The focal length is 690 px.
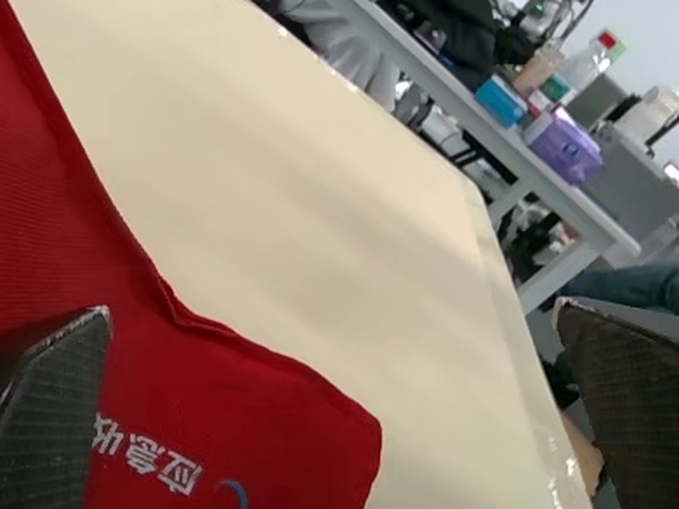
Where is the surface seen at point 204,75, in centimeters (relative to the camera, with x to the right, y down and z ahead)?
(-6.5, -8.6, 32.3)

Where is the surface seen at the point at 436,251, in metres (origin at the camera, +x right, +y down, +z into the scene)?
(0.051, -0.002, 0.374)

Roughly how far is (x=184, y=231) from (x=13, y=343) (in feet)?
0.463

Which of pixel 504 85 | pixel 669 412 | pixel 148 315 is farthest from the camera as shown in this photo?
pixel 504 85

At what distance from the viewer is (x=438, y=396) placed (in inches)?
10.20

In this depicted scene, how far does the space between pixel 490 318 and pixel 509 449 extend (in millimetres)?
99

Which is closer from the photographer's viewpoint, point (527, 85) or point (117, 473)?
point (117, 473)

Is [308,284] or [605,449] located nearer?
[605,449]

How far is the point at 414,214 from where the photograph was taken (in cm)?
39.1

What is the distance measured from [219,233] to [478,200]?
31.4cm

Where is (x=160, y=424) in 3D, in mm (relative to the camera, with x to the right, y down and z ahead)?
(-34, 32, 126)

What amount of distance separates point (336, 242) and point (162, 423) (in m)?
0.174

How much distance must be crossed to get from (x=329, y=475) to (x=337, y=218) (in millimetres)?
174

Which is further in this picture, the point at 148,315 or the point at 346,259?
the point at 346,259

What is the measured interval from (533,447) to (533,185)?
0.878m

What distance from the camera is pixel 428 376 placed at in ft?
0.870

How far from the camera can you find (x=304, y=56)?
1.543ft

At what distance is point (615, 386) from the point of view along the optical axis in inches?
3.66

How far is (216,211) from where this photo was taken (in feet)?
0.787

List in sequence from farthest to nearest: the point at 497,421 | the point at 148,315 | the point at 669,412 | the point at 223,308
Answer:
the point at 497,421, the point at 223,308, the point at 148,315, the point at 669,412

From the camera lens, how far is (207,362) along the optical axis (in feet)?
0.490

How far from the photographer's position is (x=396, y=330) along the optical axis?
27.4 centimetres

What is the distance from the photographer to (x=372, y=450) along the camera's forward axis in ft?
0.552
